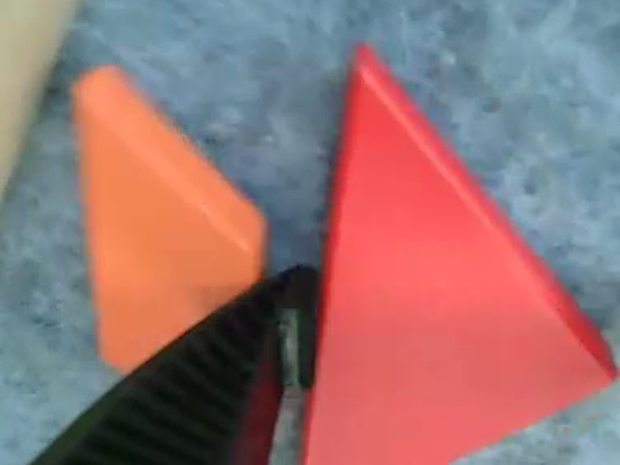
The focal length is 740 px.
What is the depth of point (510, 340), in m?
0.11
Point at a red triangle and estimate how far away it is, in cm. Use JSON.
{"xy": [454, 340], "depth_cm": 11.3}
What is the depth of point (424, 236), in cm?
10.6
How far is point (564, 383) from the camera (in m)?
0.11
